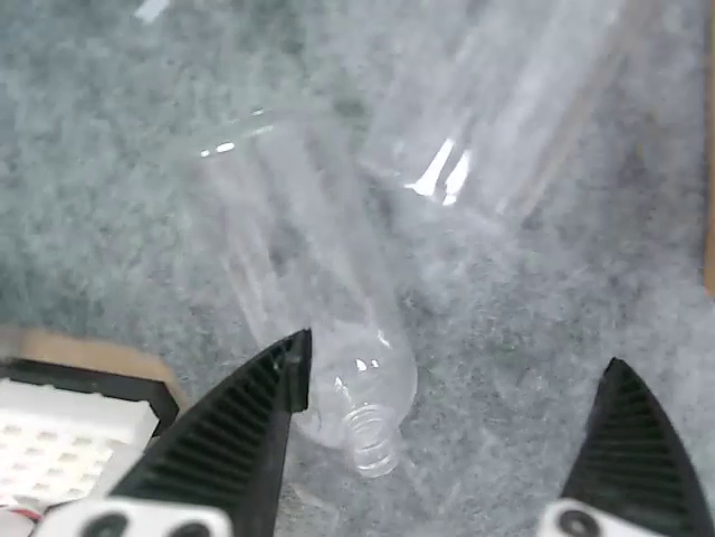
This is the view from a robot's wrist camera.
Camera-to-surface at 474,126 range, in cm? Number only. 14.3
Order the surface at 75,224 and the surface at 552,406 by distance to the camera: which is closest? surface at 75,224
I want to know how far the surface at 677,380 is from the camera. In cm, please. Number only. 17.8
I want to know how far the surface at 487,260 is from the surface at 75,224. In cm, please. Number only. 12.6
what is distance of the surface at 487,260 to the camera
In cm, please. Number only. 15.9
